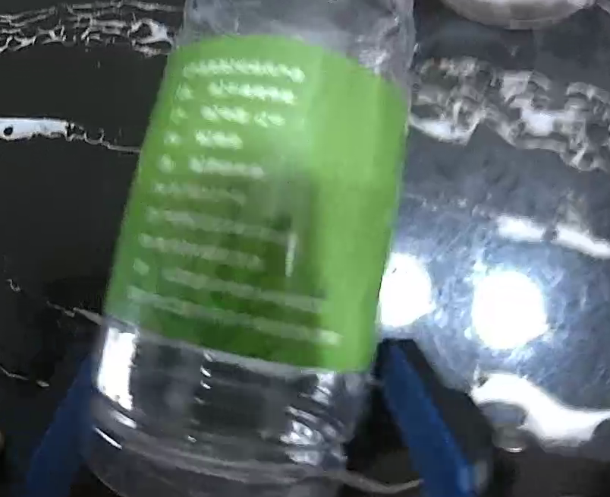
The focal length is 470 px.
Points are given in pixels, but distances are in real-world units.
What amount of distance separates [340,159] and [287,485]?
0.203 feet

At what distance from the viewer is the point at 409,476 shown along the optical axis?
128mm

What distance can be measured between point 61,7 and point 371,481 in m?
0.20

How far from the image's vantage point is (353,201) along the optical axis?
0.09 metres

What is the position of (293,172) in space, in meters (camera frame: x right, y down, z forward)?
(-0.002, -0.013, 0.080)

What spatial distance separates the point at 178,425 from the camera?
0.251 ft

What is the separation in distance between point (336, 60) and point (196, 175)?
34 mm

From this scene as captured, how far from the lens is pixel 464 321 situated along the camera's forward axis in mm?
134

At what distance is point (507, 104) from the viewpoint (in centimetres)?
14.3

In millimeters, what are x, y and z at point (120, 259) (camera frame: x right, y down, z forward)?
(-35, 2, 85)

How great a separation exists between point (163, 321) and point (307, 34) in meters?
0.06

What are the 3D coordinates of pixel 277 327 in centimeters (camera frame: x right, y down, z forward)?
(-0.5, 1.3, 7.9)

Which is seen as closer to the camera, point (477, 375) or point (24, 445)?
point (24, 445)

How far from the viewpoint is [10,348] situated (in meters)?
0.13

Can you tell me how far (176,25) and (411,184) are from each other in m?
0.10

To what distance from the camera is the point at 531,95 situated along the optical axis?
0.470 feet

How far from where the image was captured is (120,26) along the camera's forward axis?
0.15m

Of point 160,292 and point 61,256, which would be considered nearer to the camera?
point 160,292

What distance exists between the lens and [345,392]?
0.09m

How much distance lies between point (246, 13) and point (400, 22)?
36mm

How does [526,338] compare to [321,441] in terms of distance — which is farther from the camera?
[526,338]
